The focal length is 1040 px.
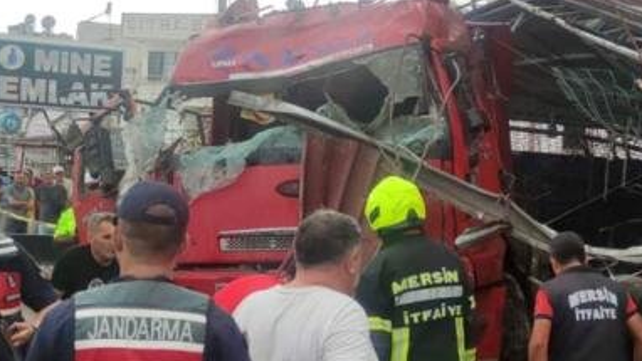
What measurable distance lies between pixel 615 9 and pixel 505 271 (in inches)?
76.9

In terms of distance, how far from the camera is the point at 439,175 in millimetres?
6513

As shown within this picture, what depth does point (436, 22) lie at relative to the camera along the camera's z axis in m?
7.16

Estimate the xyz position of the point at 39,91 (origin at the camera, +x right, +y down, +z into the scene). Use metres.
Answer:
(-4.81, -1.51, 18.05)

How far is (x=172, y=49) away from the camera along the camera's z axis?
47.1 meters

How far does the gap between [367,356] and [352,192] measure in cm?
414

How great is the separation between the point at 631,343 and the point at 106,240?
294cm

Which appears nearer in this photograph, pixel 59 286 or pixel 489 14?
pixel 59 286

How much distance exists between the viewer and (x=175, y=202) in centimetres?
268

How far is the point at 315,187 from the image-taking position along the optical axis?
7.21 meters

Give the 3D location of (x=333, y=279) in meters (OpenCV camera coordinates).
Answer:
(0.04, 0.31, 3.20)

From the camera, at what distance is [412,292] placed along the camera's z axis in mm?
4781

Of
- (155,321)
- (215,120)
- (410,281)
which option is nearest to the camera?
(155,321)

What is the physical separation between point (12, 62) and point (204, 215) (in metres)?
11.6

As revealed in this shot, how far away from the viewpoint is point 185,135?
855 centimetres

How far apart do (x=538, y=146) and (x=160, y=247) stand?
323 inches

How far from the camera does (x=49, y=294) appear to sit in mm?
4878

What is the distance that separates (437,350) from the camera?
15.7ft

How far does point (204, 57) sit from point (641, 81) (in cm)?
330

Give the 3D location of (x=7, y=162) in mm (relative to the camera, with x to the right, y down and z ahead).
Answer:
(-9966, -568, 33447)

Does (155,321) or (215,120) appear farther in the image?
(215,120)

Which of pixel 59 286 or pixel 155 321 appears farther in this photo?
pixel 59 286

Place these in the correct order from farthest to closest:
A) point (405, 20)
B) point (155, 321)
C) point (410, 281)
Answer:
point (405, 20) > point (410, 281) > point (155, 321)
